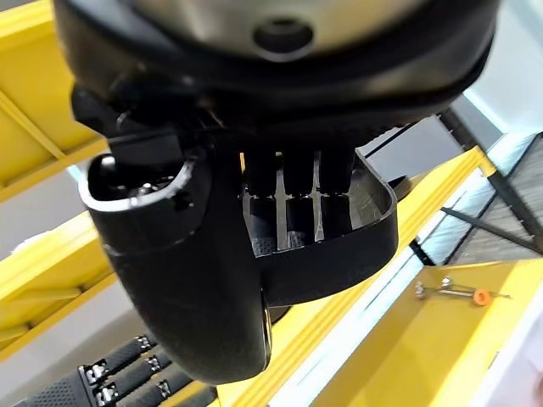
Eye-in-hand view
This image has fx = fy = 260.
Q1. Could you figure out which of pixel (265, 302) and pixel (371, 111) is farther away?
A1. pixel (265, 302)

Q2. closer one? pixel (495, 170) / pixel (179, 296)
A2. pixel (179, 296)

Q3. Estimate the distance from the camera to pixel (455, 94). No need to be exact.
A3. 61 millimetres

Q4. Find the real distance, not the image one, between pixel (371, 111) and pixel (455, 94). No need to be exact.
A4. 23 millimetres

